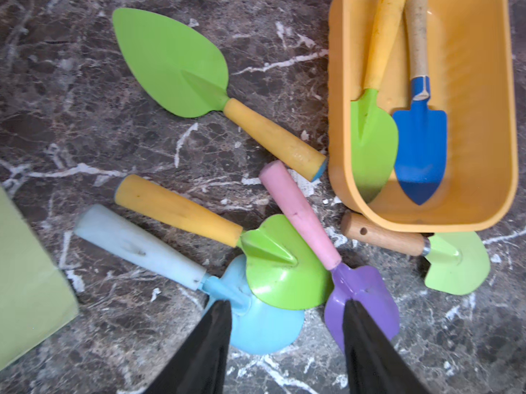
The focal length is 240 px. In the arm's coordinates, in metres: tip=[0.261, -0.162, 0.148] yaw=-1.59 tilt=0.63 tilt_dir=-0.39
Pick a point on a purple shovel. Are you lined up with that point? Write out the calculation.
Purple shovel: at (359, 283)
Where the gripper would land if lowered vertically: (253, 256)
Gap right in the picture ≈ 0.095 m
Gap up in the picture ≈ -0.027 m
Picture right, in the arm's axes = (cos(yaw), sin(yaw)) = (cos(-1.59), sin(-1.59)) = (-0.019, -1.000)
Picture up, in the arm's axes = (-sin(yaw), cos(yaw)) = (1.000, -0.019)
Move = gap right × picture right + gap up × picture up = 0.095 × (-0.019, -1.000) + (-0.027) × (1.000, -0.019) = (-0.029, -0.094) m
Goal = tip + move = (0.261, -0.162) + (-0.029, -0.094) = (0.232, -0.256) m
Distance to move = √((-0.029)² + (-0.094)²) = 0.098 m
Lined up (within 0.02 m)? 0.098 ≥ 0.02, so no
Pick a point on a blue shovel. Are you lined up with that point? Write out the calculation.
Blue shovel: at (422, 124)
Where the gripper would land if lowered vertically: (253, 256)
Gap right in the picture ≈ 0.178 m
Gap up in the picture ≈ 0.117 m
Picture right, in the arm's axes = (cos(yaw), sin(yaw)) = (cos(-1.59), sin(-1.59)) = (-0.019, -1.000)
Picture up, in the arm's axes = (-sin(yaw), cos(yaw)) = (1.000, -0.019)
Move = gap right × picture right + gap up × picture up = 0.178 × (-0.019, -1.000) + 0.117 × (1.000, -0.019) = (0.114, -0.180) m
Goal = tip + move = (0.261, -0.162) + (0.114, -0.180) = (0.375, -0.342) m
Distance to move = √(0.114² + (-0.180)²) = 0.213 m
Lined up (within 0.02 m)? 0.213 ≥ 0.02, so no
